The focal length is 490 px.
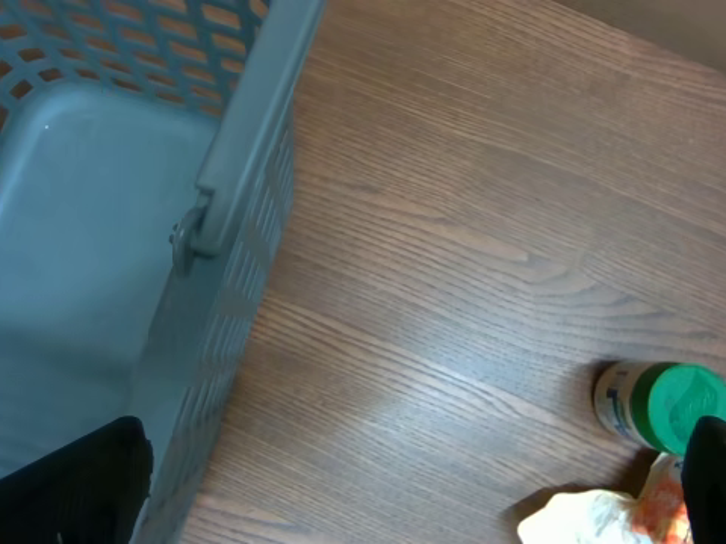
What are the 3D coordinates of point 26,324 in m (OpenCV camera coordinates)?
(-0.258, 0.040, 0.390)

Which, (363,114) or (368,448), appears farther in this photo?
(363,114)

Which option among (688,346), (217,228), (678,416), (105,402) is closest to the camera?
(217,228)

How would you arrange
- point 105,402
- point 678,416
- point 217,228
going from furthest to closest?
point 105,402 > point 678,416 > point 217,228

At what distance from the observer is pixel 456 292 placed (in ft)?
1.405

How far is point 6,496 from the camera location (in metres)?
0.065

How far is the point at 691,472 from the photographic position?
0.081m

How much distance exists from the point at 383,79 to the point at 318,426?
32.0 cm

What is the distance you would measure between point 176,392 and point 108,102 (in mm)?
356

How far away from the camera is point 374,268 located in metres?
0.431

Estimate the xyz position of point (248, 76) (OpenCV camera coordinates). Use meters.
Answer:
(-0.035, -0.061, 0.154)

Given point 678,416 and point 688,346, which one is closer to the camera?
point 678,416

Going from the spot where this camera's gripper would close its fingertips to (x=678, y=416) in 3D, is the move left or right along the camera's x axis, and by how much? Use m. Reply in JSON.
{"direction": "right", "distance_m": 0.214}

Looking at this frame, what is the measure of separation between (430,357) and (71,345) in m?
0.284

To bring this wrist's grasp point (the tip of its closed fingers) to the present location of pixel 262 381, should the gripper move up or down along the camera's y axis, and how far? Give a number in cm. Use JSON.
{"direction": "down", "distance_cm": 5.7}

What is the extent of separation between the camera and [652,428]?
1.064ft

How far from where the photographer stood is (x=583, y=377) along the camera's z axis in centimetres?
41.6

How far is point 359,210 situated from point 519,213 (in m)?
0.146

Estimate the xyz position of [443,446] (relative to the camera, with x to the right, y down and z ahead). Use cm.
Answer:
(6.8, 14.6, 40.7)

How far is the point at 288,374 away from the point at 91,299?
16.4 cm

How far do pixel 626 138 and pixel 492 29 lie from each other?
0.168 meters

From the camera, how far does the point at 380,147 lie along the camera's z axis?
1.480 feet

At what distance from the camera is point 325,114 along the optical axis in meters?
0.456

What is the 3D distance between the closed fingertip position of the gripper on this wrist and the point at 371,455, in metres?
0.332

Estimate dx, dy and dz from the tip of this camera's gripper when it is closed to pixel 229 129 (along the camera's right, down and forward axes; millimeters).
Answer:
(-45, -77, 56)

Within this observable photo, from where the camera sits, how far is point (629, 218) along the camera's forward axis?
0.441 meters
